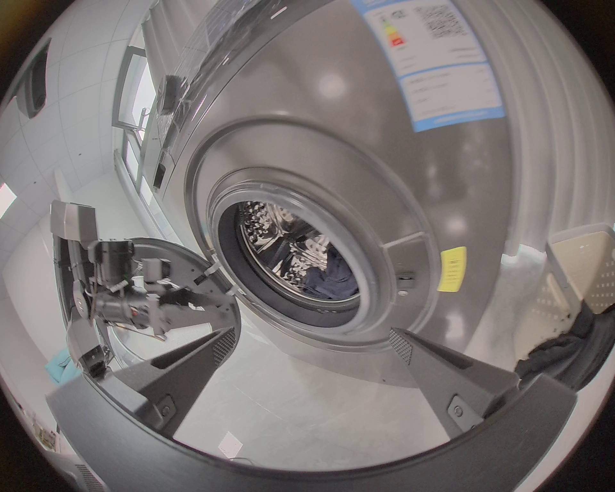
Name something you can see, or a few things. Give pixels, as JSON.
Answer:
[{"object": "black garment", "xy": [577, 345]}]

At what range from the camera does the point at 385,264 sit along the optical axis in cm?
16.5

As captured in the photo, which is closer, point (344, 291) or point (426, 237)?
point (426, 237)

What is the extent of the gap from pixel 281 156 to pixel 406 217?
0.409ft

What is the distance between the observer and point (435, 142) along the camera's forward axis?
0.263 ft

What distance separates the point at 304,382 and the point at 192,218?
629 millimetres

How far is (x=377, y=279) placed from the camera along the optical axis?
178 millimetres

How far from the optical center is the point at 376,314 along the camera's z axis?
0.213 m

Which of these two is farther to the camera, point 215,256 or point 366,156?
point 215,256

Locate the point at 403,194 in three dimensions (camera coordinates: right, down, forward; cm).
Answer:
(7.3, -3.8, 11.3)

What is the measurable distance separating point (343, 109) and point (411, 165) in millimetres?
61

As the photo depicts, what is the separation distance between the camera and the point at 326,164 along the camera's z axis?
0.429 feet

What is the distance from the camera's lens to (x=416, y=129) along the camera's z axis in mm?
81

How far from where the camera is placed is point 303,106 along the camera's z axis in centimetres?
10.3

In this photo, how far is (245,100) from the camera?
114mm

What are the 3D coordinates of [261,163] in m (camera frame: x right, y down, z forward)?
(-0.049, -0.086, 0.160)

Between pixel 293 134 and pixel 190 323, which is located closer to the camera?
pixel 293 134

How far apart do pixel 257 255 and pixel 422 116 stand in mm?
424
